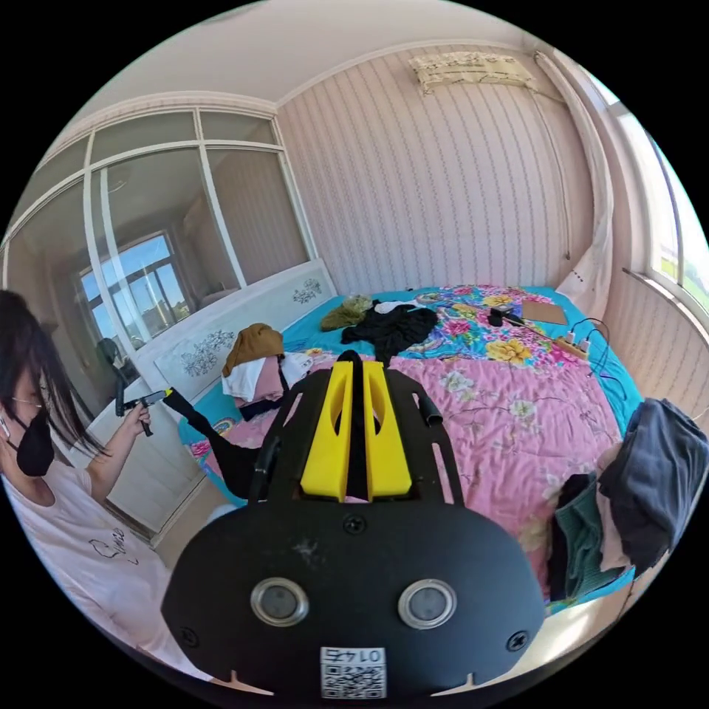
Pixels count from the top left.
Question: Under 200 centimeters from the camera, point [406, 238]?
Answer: yes

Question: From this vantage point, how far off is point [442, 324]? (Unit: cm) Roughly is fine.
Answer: 105 centimeters, roughly.

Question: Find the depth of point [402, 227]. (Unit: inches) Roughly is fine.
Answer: It's 57 inches away.

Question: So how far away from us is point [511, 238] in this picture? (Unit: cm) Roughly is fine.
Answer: Roughly 109 centimeters from the viewpoint.

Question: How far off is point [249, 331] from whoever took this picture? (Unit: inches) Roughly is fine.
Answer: It's roughly 31 inches from the lens.

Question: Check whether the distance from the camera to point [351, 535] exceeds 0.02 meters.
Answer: yes

